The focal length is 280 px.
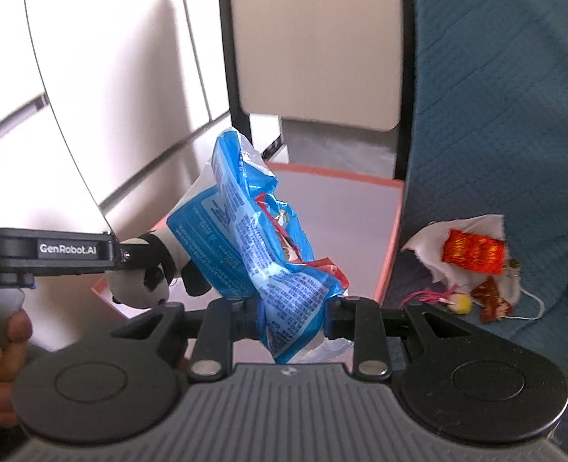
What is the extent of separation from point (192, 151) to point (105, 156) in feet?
0.783

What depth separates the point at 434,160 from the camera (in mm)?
347

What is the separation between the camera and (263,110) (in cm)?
48.2

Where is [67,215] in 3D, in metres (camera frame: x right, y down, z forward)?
(-0.372, -0.020, 0.386)

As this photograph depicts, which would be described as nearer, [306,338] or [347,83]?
[306,338]

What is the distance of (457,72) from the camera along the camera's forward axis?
0.264 metres

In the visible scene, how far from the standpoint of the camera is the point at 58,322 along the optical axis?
384 millimetres

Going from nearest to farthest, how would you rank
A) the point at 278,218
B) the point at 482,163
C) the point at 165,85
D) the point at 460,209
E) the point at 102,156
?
1. the point at 278,218
2. the point at 482,163
3. the point at 460,209
4. the point at 102,156
5. the point at 165,85

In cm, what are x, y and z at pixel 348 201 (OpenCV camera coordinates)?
(10.3, -4.7, 44.6)

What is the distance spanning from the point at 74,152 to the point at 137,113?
154 millimetres

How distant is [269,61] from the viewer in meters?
0.416

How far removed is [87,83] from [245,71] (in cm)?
28.7

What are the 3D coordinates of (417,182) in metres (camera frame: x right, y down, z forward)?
(0.194, -0.070, 0.378)

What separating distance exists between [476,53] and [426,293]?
333 mm

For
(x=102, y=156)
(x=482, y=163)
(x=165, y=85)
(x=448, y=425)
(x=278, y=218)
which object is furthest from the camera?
(x=165, y=85)

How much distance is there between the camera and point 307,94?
0.417 metres

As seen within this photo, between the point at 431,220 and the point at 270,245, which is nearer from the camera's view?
the point at 270,245

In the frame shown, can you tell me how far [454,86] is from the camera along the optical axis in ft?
0.906

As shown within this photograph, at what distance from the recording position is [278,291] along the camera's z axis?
0.113m

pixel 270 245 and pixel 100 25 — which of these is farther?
pixel 100 25

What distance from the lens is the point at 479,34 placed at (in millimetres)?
221

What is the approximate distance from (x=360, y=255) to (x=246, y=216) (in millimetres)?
350

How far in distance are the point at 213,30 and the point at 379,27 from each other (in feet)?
1.505
